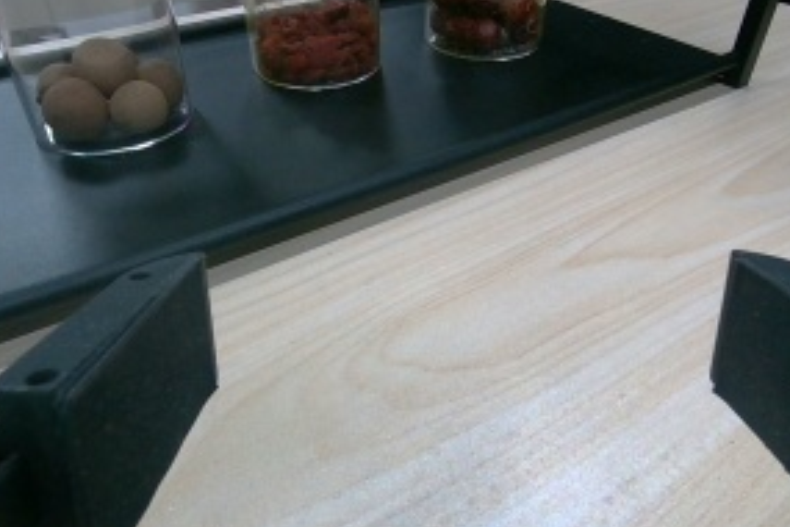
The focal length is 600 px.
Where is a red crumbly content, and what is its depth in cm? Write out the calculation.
Location: (317, 34)
Opposite edges: (256, 41), (378, 41)
Apparent size = 378 - 256 = 122 px
Physical size: about 5.8 cm
Depth = focal length * physical size / apparent size = 600 * 5.8 / 122 = 28.5 cm
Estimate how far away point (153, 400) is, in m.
0.080
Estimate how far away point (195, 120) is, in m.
0.263
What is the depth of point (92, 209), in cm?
20.7
